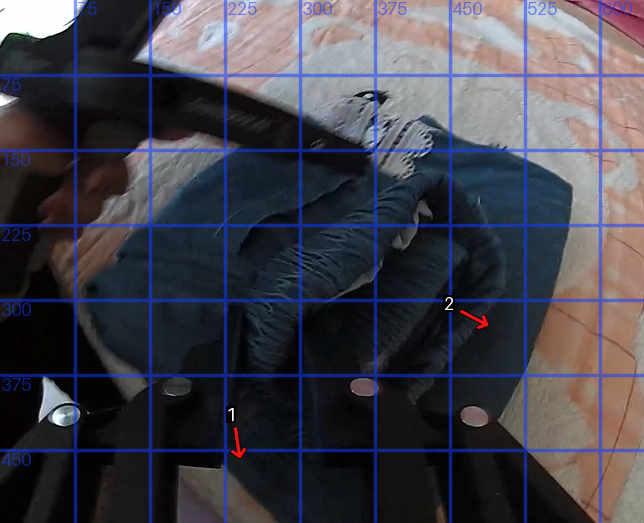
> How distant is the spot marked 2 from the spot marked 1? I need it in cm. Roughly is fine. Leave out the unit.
11
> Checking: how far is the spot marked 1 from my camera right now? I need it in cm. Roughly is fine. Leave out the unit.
13
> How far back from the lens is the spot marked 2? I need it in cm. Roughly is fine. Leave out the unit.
14
